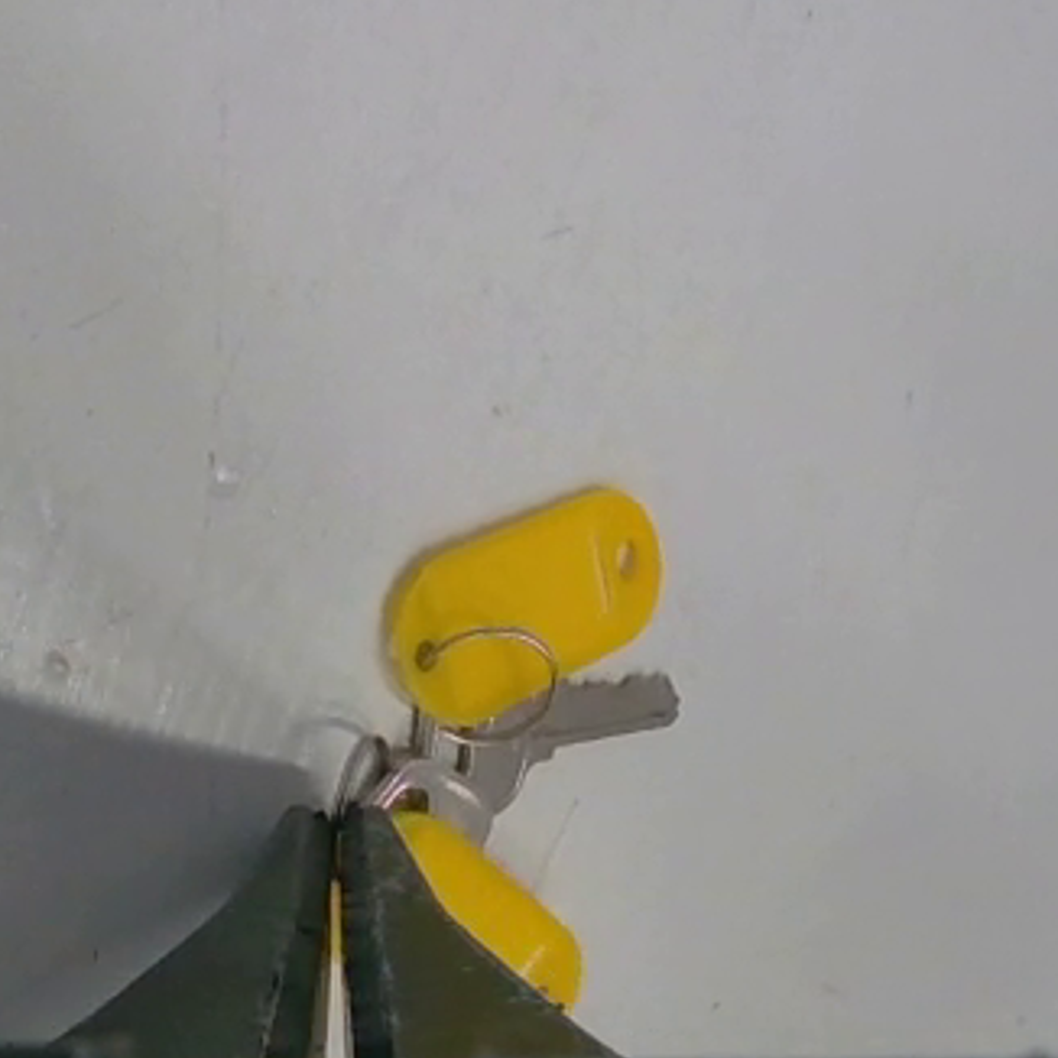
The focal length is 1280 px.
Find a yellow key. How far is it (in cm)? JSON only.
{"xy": [569, 576], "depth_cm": 16.9}
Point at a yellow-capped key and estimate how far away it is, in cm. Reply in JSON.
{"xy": [494, 894], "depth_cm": 16.5}
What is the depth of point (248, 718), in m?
0.145
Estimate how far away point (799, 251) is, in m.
0.193
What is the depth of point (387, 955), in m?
0.097
